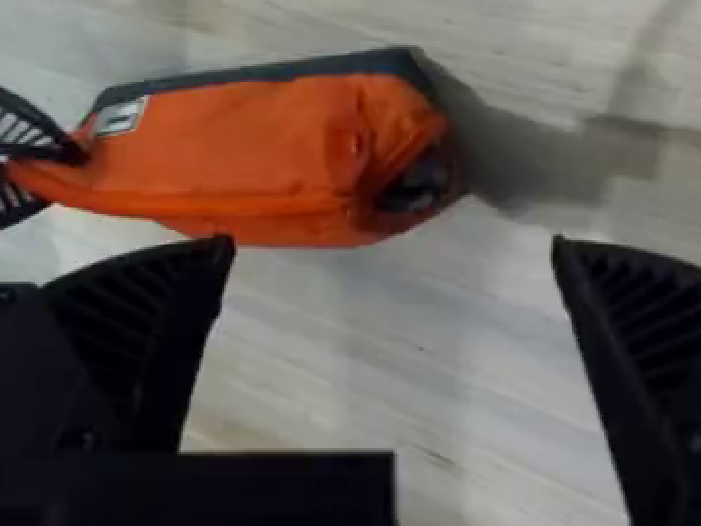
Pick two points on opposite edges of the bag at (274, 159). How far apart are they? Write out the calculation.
Actual size ≈ 19.4 cm
Edge pixels: (32, 192), (447, 137)
Size in the image = √((447 − 32)² + (192 − 137)²) = 419 px
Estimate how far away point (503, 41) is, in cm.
31.2
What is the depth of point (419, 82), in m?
0.319
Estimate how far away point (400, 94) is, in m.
0.289
